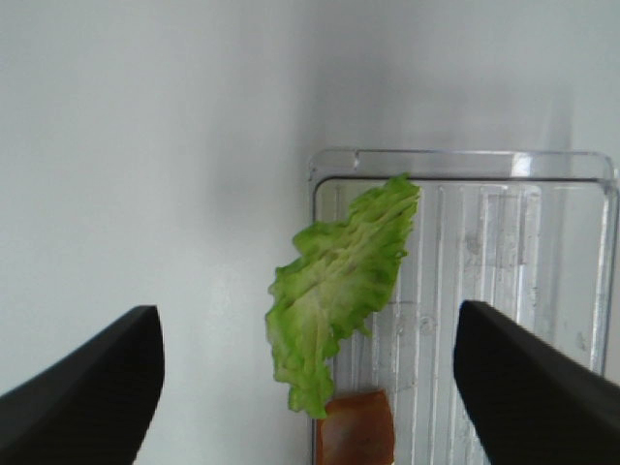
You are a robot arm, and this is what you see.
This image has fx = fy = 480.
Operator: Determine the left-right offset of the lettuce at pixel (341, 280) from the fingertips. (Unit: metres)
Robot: Right: 0.018 m.
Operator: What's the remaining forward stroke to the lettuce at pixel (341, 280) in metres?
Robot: 0.103 m.
